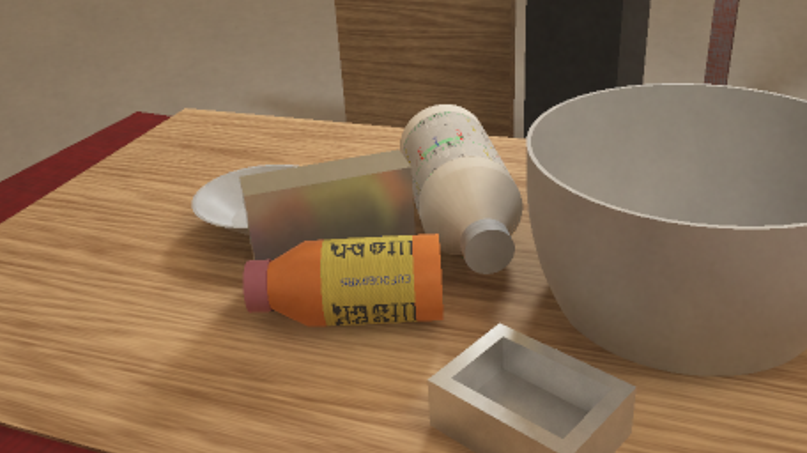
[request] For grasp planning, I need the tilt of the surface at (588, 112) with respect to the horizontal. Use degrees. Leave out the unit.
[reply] 89
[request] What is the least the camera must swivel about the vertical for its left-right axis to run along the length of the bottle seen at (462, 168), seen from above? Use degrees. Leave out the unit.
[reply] 82
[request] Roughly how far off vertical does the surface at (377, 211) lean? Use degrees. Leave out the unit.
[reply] 0
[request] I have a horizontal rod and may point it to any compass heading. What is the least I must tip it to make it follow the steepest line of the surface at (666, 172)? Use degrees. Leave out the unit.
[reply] 77
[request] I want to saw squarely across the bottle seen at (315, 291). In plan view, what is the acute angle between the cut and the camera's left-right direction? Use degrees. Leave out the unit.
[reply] 89
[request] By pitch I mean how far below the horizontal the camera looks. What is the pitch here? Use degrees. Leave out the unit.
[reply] 30
